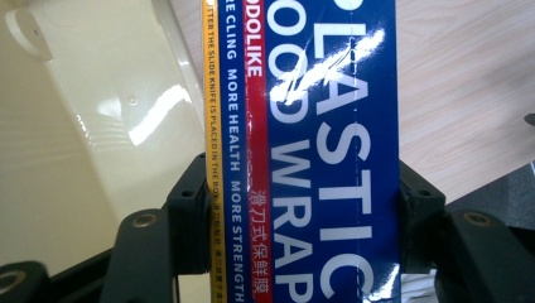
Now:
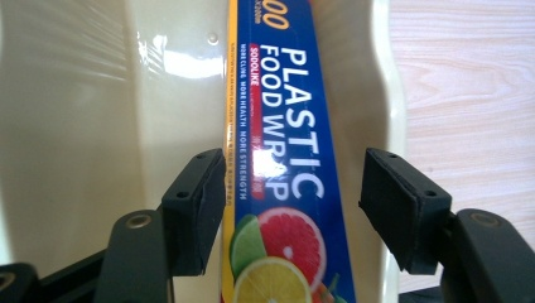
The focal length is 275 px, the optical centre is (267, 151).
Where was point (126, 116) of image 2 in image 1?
[87, 180]
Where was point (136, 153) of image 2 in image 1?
[105, 203]
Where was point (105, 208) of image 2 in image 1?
[81, 248]
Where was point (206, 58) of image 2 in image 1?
[133, 118]
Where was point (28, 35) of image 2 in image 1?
out of view
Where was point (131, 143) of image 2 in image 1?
[97, 197]
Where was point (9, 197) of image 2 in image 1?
out of view
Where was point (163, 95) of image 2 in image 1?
[112, 155]
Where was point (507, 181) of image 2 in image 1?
[424, 121]
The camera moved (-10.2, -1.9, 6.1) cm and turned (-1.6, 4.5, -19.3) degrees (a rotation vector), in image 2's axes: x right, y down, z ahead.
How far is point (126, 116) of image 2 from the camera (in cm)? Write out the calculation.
Same point in image 1: (87, 180)
Lens distortion: small
With the camera's turn undone = (87, 180) rotated by (1.6, -4.5, 19.3) degrees = (57, 105)
Parallax in x = 57 - 126 = -69 px
Pixels from centre = 57 - 267 = -210 px
Depth = (focal length * move right - pixels from centre * move ahead) / parallax = (275 * (-10.2) - (-210) * 6.1) / (-69) = (-2805 - (-1281)) / (-69) = -1524 / (-69) = 22.1 cm
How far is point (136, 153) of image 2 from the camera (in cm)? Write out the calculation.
Same point in image 1: (105, 203)
Lens distortion: small
With the camera's turn undone = (105, 203) rotated by (1.6, -4.5, 19.3) degrees = (68, 135)
Parallax in x = 68 - 136 = -68 px
Pixels from centre = 68 - 267 = -199 px
Depth = (focal length * move right - pixels from centre * move ahead) / parallax = (275 * (-10.2) - (-199) * 6.1) / (-68) = (-2805 - (-1213.9)) / (-68) = -1591.1 / (-68) = 23.4 cm
